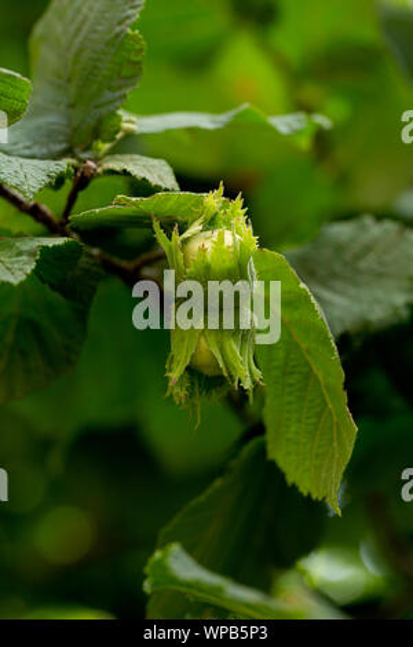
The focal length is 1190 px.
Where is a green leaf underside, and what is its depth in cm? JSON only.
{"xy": [304, 391], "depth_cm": 34.7}
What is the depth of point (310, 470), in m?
0.354
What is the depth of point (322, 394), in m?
0.340
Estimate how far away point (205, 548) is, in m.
0.404
